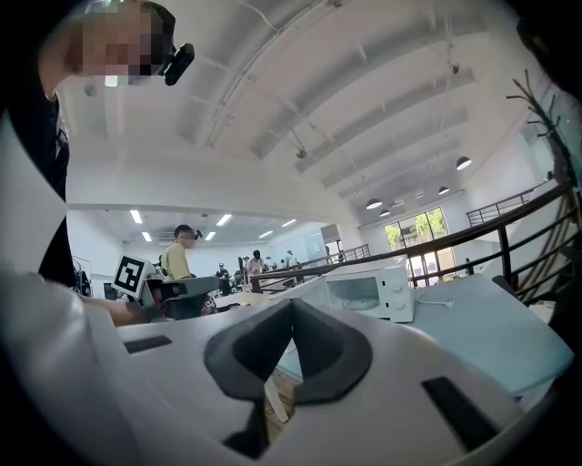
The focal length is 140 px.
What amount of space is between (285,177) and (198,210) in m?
2.299

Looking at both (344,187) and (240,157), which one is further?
(344,187)

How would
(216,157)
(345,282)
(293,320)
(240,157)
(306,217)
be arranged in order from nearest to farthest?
(293,320) < (345,282) < (216,157) < (240,157) < (306,217)

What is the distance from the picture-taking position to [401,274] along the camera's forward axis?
1.462 ft

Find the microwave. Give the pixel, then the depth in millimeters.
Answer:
(364, 294), 806 millimeters

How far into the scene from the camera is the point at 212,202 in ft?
6.841

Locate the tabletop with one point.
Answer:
(472,342)

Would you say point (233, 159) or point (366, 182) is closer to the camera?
point (233, 159)

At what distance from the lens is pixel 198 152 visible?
2041mm

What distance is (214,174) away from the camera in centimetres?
219.0

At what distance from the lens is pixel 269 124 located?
219.3 centimetres

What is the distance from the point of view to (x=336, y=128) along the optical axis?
2.614m

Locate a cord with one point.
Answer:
[437, 303]

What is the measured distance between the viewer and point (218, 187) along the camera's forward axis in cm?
220.5

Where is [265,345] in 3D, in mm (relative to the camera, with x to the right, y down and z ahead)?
(-17, 73, 74)

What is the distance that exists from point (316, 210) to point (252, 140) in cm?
245.0

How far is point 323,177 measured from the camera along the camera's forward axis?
4.304m

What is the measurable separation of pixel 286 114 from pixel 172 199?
7.959 feet

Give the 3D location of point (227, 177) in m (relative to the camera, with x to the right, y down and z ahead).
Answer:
(-1.224, -1.043, 2.356)

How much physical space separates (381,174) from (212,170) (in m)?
4.988
